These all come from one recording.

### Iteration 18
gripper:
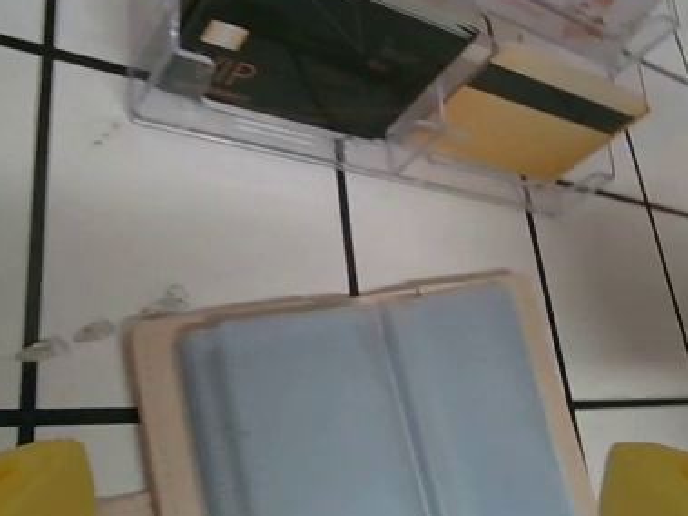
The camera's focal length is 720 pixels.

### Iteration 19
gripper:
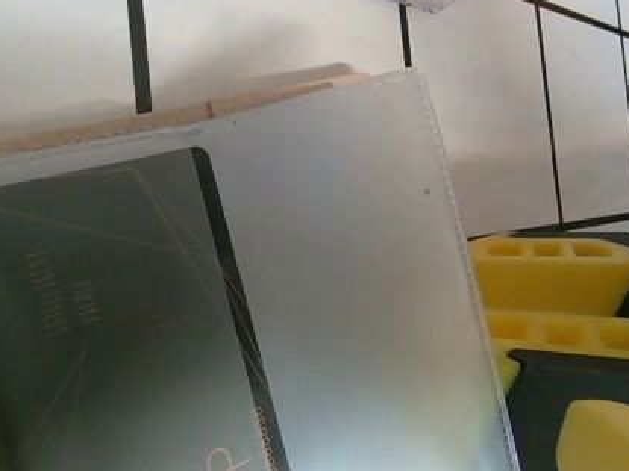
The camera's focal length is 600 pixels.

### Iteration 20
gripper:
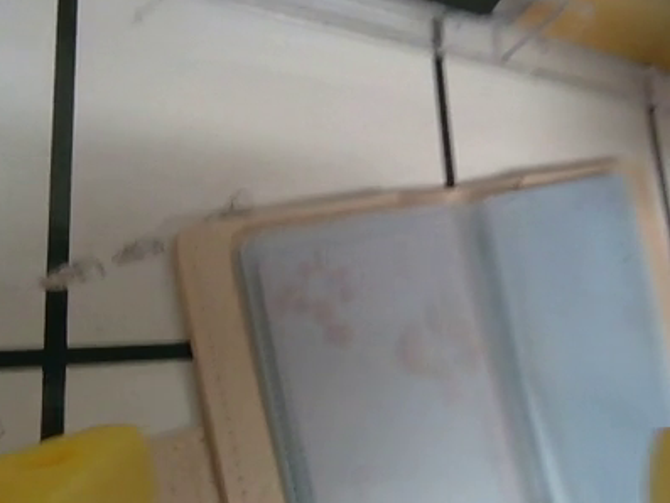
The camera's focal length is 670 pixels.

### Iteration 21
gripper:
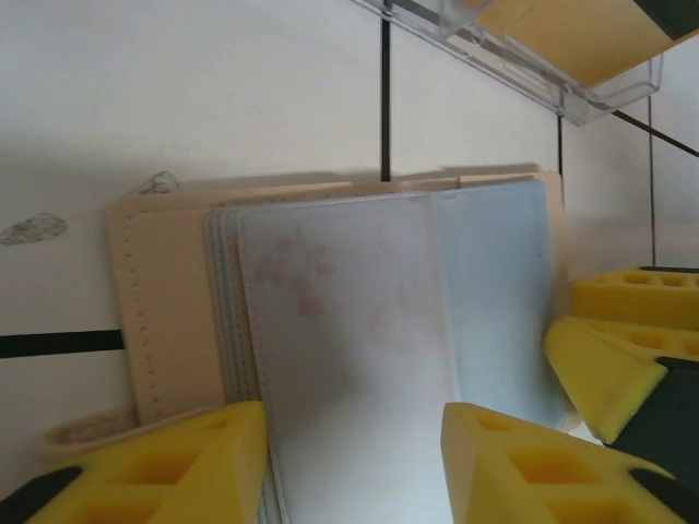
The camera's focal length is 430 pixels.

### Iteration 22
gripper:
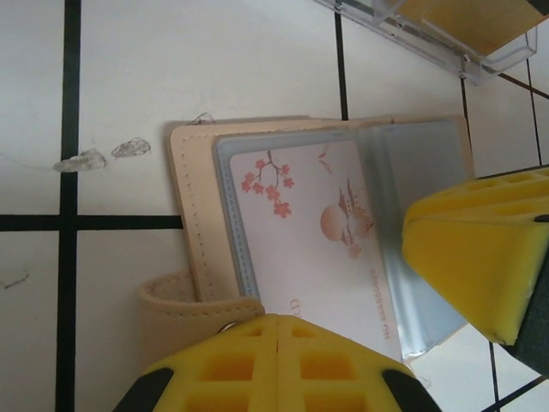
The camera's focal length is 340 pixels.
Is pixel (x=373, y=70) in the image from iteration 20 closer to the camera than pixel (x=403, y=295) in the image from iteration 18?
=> yes
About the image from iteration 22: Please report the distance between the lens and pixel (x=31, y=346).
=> approx. 7.8 centimeters
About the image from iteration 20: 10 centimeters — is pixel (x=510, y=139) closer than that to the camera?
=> no
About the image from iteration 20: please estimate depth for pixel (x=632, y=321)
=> approx. 19.9 centimeters
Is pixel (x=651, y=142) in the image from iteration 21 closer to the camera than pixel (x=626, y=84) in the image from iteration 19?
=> yes
